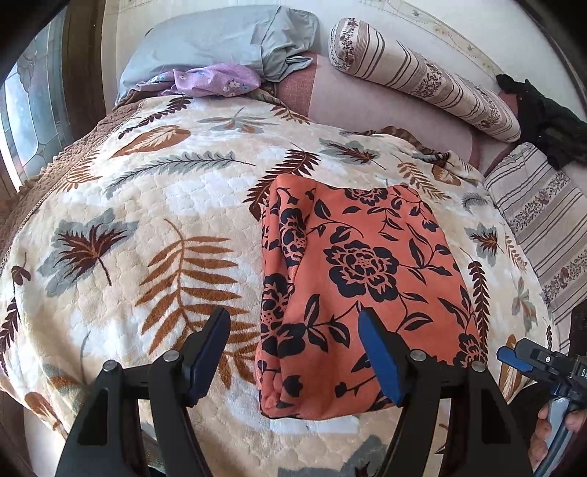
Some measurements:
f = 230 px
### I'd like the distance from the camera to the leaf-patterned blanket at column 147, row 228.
About 225 millimeters.

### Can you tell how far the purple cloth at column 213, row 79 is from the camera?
About 406 millimeters.

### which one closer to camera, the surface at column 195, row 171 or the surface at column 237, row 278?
The surface at column 237, row 278.

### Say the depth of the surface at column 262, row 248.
About 243 millimeters.

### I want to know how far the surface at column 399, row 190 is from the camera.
About 286 millimeters.

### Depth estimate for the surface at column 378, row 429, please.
About 149 millimeters.

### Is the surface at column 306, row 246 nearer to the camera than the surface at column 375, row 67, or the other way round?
The surface at column 306, row 246.

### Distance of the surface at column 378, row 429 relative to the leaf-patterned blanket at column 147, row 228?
About 325 millimeters.

